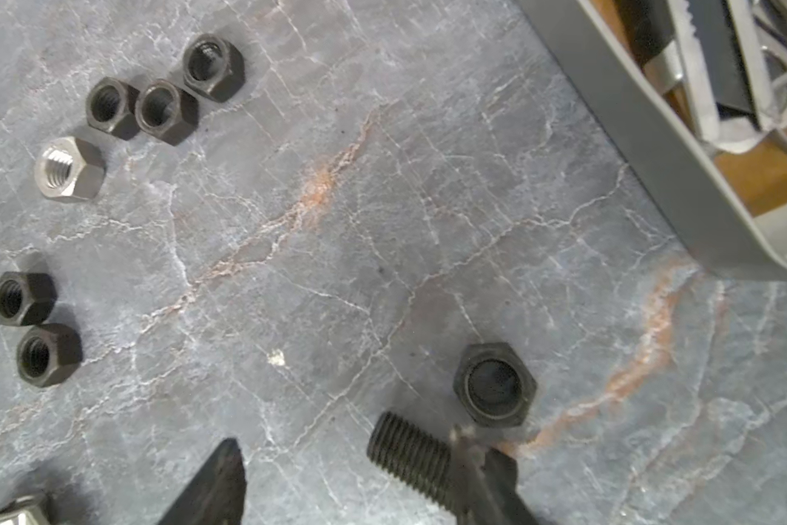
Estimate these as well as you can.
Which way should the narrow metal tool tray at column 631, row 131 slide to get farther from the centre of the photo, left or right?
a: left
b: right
b
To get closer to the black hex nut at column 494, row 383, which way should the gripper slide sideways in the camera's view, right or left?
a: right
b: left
a
